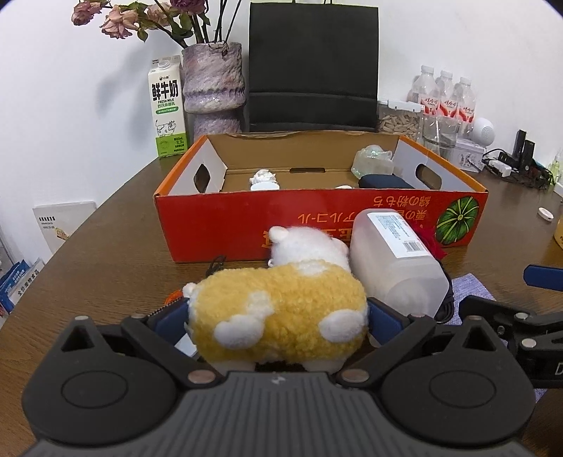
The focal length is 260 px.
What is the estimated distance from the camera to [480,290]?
188 millimetres

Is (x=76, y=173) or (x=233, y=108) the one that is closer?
(x=233, y=108)

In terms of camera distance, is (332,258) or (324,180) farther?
(324,180)

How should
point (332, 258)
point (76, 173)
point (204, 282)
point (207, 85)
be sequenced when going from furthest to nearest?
point (76, 173) → point (207, 85) → point (332, 258) → point (204, 282)

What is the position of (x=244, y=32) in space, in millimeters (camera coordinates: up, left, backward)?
(468, 82, -471)

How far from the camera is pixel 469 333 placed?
0.237 feet

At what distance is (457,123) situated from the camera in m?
0.50

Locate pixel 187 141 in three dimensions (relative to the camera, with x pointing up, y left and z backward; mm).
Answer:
(212, 209, -545)

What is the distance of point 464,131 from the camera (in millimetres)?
514

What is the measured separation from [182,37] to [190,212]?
1.415ft

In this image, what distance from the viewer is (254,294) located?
12.1 cm

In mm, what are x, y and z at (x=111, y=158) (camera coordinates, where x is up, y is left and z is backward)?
(234, 509, -653)

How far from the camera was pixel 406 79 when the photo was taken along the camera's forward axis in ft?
1.68

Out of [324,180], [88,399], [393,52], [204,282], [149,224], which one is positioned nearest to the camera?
[88,399]

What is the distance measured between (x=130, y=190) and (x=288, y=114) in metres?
0.33

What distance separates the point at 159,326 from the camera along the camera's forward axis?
0.10 metres

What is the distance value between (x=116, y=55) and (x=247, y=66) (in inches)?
15.24

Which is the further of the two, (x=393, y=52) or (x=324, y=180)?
(x=393, y=52)

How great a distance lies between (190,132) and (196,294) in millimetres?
534

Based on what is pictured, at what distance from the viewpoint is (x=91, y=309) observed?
0.19 m

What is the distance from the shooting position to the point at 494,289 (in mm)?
193

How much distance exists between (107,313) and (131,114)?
62.0cm

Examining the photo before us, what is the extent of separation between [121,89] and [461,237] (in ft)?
2.65
